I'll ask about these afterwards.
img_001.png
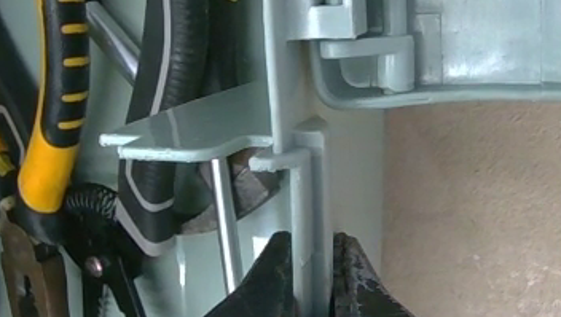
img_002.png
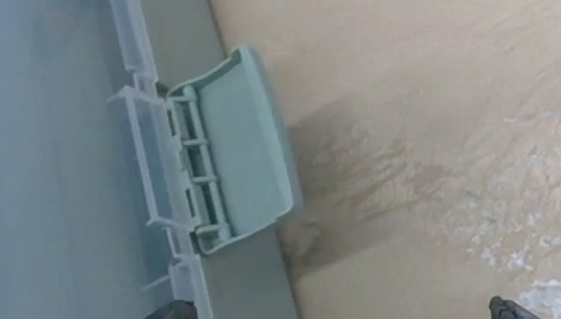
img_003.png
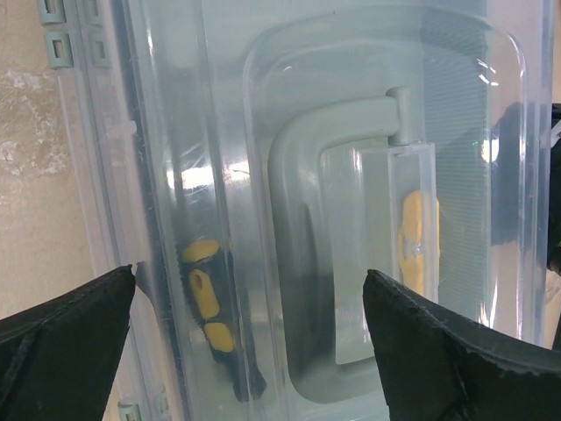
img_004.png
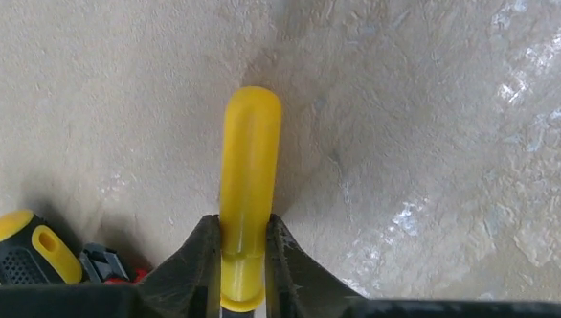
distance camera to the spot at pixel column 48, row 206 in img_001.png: 19.2 cm
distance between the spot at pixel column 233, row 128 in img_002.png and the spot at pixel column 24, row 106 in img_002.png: 9.0 cm
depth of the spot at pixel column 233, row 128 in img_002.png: 33.2 cm
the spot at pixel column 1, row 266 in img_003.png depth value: 26.7 cm
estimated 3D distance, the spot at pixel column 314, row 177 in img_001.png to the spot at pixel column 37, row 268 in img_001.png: 11.0 cm
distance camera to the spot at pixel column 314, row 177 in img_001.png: 11.6 cm
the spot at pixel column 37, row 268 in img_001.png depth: 19.4 cm
